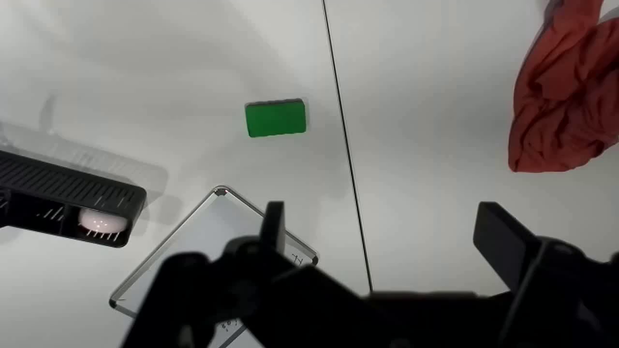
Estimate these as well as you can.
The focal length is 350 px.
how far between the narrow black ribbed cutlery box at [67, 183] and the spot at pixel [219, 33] 34.6 centimeters.
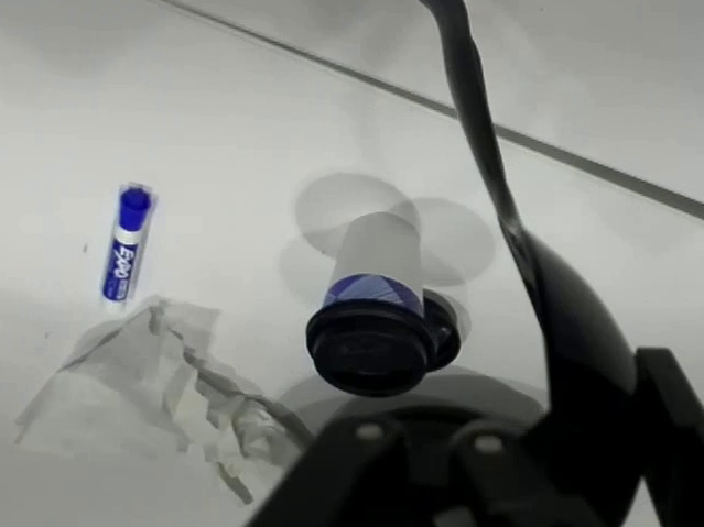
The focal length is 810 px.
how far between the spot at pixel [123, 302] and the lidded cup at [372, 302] 23.8 centimeters.
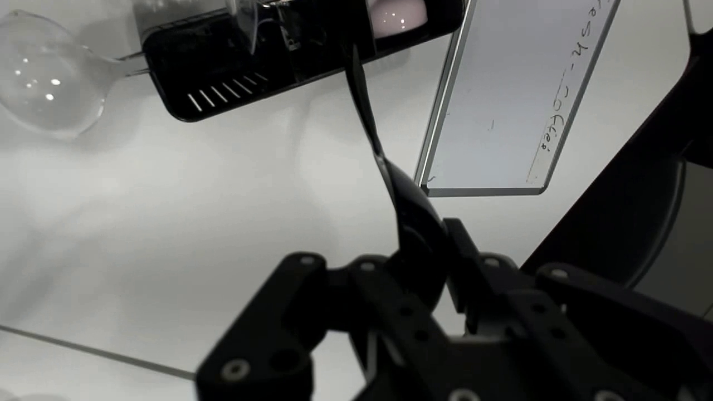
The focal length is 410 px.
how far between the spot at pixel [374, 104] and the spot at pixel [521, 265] 49.5 centimeters.
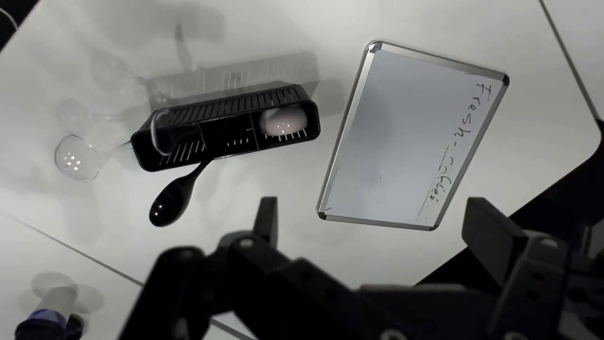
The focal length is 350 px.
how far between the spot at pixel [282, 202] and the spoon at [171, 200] 29.5 centimeters.
